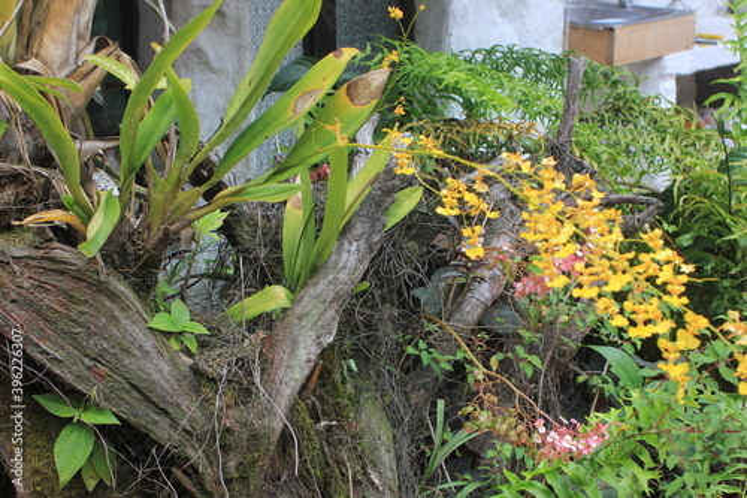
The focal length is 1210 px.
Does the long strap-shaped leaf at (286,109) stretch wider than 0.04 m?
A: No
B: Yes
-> B
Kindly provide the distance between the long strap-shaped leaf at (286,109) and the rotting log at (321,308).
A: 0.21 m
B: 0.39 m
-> B
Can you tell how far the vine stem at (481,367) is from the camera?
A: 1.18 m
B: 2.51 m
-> B
